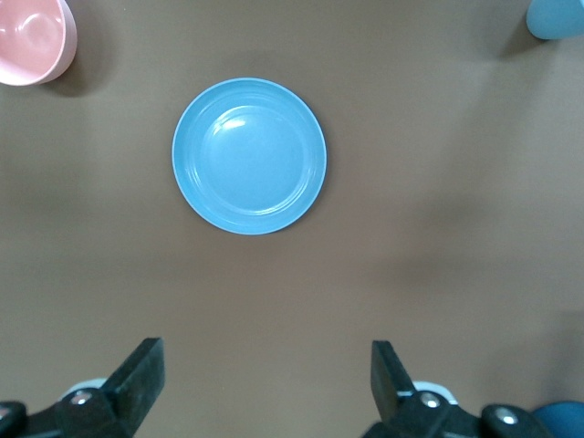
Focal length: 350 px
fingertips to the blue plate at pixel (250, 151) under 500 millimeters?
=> Yes
